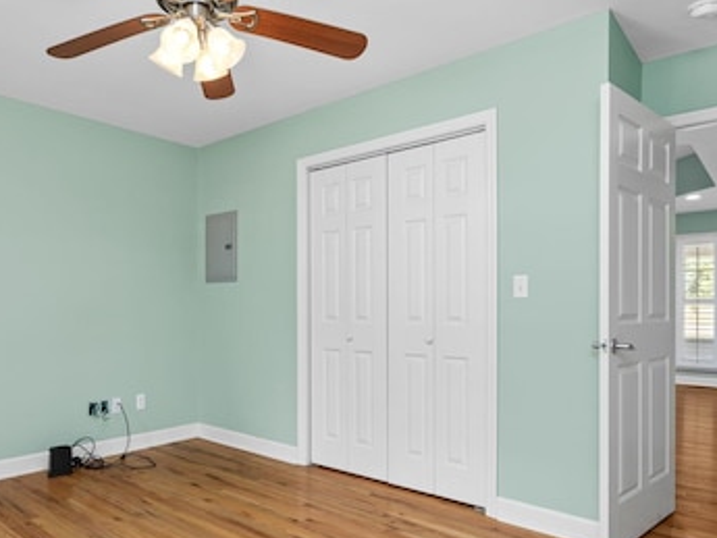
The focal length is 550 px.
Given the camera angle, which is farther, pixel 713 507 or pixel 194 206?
pixel 194 206

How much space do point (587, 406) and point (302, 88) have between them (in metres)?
2.41

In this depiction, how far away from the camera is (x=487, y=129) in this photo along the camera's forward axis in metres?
3.19

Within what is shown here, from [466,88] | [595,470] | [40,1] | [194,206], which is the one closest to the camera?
[40,1]

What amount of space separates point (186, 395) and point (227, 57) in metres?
3.16

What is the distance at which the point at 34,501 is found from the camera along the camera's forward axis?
277 cm

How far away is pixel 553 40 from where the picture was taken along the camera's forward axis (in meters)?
3.01

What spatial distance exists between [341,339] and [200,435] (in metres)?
1.66

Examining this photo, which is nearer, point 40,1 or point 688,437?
point 40,1

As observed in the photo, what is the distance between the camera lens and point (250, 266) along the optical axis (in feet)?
13.8

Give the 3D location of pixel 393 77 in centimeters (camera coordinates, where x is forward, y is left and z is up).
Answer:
(349, -17, 114)

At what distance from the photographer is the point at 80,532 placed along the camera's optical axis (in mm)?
2423

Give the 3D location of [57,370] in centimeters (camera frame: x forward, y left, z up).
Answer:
(348, 212, -71)

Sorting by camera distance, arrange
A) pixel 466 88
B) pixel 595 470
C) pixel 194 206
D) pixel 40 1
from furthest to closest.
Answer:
pixel 194 206, pixel 466 88, pixel 595 470, pixel 40 1

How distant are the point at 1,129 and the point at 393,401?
3.08 meters

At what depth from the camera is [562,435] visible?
2.87m

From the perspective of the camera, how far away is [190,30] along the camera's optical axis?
1.92 metres

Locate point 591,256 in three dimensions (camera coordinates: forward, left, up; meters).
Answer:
(2.87, -1.06, 0.04)

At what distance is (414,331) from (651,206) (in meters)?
1.34

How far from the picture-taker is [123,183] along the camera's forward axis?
402 centimetres

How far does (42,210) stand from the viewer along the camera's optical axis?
347 centimetres

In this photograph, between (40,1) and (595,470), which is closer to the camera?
(40,1)

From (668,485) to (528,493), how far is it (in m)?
0.80
